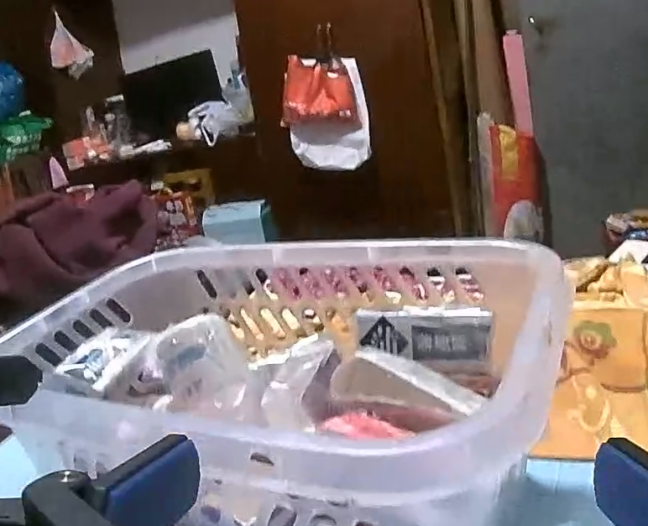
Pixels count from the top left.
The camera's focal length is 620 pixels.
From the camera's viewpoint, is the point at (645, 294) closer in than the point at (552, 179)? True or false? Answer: True
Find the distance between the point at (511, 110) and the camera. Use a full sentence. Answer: From the lens, the point at (511, 110) is about 2.50 m away.
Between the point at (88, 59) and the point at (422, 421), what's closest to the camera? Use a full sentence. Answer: Of the point at (88, 59) and the point at (422, 421), the shallower in depth is the point at (422, 421).
